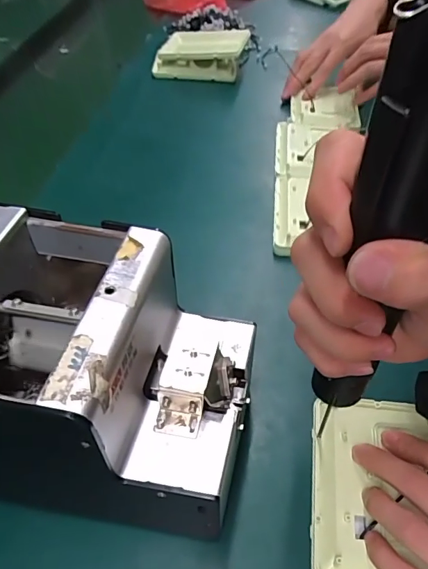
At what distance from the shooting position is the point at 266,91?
76.4cm

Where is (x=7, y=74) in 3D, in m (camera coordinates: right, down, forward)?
(-0.322, -0.322, 0.816)

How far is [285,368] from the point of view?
0.371 m

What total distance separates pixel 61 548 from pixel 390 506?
0.209 metres

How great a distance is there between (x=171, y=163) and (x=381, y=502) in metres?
0.491

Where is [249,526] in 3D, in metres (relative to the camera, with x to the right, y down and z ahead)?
(0.024, 0.165, 0.277)

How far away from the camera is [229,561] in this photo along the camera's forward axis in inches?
10.27

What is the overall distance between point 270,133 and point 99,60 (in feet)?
1.212

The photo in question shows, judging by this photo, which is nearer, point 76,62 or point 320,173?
point 320,173

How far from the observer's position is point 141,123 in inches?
26.82

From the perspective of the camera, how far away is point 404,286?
0.164 m

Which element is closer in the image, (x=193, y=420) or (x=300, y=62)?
(x=193, y=420)

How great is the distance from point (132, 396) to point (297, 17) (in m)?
1.030

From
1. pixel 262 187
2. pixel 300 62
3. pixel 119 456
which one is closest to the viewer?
pixel 119 456

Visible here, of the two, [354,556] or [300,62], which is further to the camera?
[300,62]

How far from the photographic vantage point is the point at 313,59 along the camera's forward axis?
71.4cm

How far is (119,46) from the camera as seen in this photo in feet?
2.891

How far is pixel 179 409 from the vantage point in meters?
0.252

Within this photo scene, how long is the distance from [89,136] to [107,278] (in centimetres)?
48.2

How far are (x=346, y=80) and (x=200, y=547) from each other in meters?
0.605

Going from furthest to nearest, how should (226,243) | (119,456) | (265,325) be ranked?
(226,243) > (265,325) > (119,456)

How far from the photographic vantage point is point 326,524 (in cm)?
26.1

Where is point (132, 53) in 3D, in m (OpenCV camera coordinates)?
(-0.130, -0.379, 0.853)
